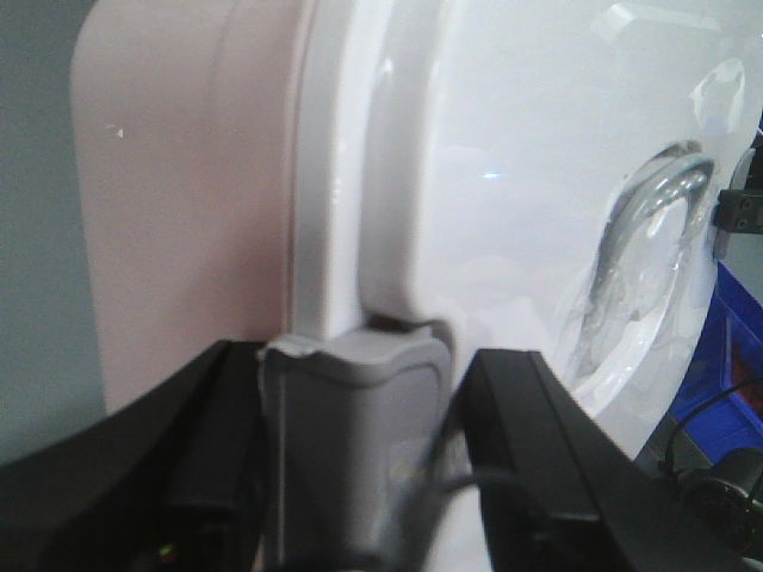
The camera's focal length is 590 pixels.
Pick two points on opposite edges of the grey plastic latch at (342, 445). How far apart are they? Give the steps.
True span ~ 2.8 cm
Opposite edges: (271, 447), (428, 444)
Span in pixels = sqrt((428 - 271)**2 + (447 - 444)**2) = 157 px
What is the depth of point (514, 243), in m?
0.132
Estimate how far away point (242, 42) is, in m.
0.095
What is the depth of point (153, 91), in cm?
10.8
